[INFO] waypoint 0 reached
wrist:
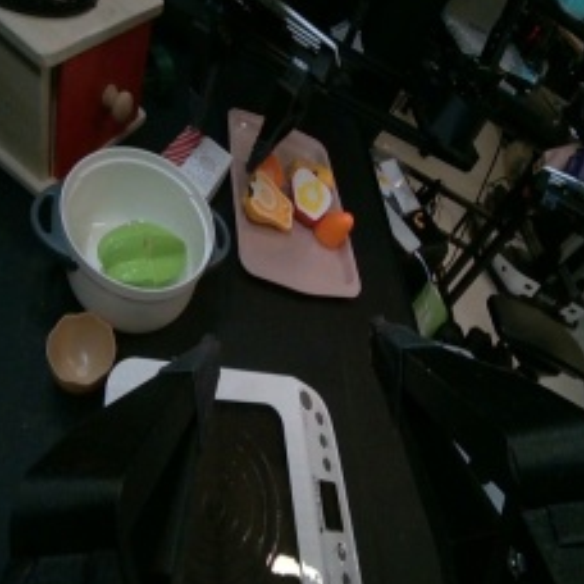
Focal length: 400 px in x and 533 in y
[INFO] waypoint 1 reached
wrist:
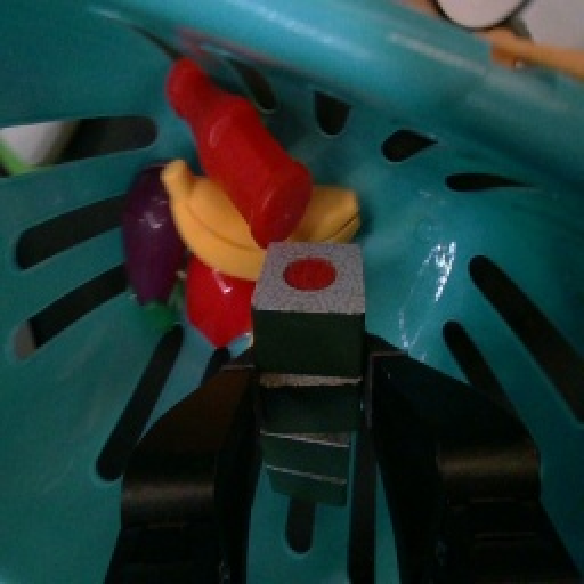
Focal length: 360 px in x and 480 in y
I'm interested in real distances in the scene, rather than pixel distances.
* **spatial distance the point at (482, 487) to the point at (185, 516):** 2.3 inches
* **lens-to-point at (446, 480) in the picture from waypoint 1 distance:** 2.8 inches
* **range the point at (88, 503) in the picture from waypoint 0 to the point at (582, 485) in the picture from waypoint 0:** 3.5 inches
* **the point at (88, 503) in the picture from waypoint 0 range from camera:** 2.7 inches
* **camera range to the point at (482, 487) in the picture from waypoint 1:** 2.8 inches
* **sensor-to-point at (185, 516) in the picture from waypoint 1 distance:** 2.7 inches
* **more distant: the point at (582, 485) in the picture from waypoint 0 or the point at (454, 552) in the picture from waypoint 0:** The point at (454, 552) in the picture from waypoint 0
